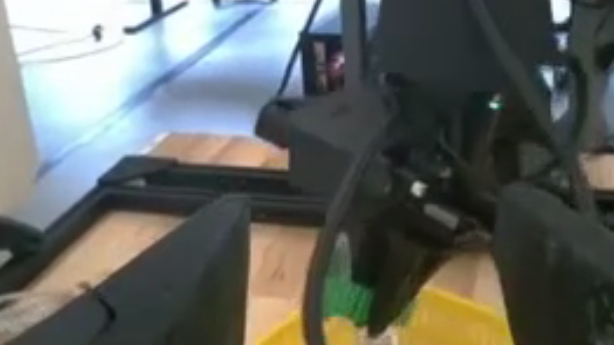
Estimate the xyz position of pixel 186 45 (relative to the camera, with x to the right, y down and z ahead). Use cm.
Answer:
(-68.6, -72.4, 427.6)

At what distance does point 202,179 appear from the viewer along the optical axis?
0.78 metres

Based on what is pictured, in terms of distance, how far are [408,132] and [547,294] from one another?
8.47 inches

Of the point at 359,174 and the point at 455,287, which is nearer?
the point at 359,174

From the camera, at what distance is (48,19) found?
190.75 inches

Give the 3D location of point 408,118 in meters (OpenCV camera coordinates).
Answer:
(0.040, -0.022, 0.299)

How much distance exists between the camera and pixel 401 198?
323mm

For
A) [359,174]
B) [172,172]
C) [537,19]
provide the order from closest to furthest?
1. [537,19]
2. [359,174]
3. [172,172]

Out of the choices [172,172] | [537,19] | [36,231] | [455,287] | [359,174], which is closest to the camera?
[537,19]

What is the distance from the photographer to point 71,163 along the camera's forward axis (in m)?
2.97

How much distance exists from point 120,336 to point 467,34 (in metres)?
0.22

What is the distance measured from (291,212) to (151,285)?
64.1cm

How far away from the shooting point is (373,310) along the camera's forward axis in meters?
0.39

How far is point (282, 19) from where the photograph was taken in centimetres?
458.2

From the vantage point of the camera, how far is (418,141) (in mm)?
305

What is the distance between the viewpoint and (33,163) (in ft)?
1.37

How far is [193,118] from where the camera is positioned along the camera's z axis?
3.26 m

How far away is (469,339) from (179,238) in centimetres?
43.5

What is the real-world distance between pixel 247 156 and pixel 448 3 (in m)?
0.59

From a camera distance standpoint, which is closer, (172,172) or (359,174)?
(359,174)

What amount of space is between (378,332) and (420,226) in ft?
0.29

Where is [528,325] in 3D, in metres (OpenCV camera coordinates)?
(0.027, 0.019, 0.096)
